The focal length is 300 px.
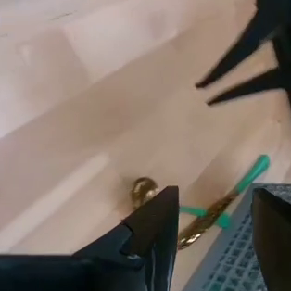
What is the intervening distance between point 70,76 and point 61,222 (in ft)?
0.35

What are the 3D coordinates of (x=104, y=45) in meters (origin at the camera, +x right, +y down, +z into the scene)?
(-0.033, -0.081, 0.251)

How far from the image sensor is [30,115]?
0.21 m

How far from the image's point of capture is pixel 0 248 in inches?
7.56

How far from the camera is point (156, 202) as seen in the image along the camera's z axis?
0.297 ft

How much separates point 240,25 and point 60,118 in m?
0.30

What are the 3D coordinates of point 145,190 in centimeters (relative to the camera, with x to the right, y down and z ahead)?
(0.0, 4.0, 27.0)

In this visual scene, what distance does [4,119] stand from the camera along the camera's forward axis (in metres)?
0.20

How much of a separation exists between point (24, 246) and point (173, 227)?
0.15 metres

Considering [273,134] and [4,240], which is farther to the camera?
[273,134]

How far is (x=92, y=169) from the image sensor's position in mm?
238

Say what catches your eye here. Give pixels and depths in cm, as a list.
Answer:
- spoon [144,193]: 26.9 cm

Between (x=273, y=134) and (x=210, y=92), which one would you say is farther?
(x=273, y=134)

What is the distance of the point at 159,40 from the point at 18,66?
142 mm

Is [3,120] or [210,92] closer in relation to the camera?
[3,120]

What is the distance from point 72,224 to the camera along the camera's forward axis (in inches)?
8.82

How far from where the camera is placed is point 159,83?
29.2 cm

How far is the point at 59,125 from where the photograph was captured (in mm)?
222
